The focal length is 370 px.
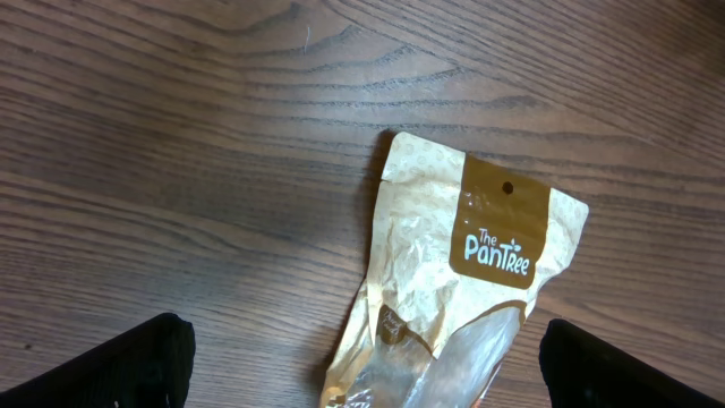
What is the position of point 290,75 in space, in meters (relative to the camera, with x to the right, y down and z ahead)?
(-0.039, -0.068, 0.194)

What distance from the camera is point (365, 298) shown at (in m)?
0.232

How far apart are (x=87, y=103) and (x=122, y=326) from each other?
125 millimetres

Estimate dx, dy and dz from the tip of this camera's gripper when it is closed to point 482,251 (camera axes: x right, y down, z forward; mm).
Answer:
(66, -8, 108)

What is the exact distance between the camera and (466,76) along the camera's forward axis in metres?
0.211

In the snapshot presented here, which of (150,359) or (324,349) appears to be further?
(324,349)

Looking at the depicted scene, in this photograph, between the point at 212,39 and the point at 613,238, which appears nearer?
the point at 212,39

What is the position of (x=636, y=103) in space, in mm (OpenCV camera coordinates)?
(177, -66, 237)

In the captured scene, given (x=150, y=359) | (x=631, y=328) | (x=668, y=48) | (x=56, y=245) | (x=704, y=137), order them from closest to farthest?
(x=150, y=359)
(x=56, y=245)
(x=668, y=48)
(x=704, y=137)
(x=631, y=328)

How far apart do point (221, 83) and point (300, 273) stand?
0.379 ft

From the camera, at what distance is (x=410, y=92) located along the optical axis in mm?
208

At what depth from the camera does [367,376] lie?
0.226 m

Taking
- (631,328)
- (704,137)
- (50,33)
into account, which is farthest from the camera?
(631,328)

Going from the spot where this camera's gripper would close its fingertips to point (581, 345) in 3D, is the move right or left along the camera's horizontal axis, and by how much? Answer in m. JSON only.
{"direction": "right", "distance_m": 0.048}

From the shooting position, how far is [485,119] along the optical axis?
22.0 cm

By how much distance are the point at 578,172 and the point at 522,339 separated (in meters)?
0.127

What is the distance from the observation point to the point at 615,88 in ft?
0.759

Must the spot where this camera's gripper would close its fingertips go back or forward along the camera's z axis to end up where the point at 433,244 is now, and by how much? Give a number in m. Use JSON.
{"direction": "forward", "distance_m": 0.100}

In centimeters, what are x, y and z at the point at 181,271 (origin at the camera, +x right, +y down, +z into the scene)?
(-10.4, 3.8, 21.0)

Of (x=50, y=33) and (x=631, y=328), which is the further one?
(x=631, y=328)

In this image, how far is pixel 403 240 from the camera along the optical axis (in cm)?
19.5

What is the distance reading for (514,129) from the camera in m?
0.226

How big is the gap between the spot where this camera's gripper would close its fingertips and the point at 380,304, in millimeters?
126

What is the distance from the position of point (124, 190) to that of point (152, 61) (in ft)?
0.224

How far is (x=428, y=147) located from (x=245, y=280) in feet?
0.432

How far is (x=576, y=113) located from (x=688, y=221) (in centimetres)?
13.5

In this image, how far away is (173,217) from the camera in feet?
0.661
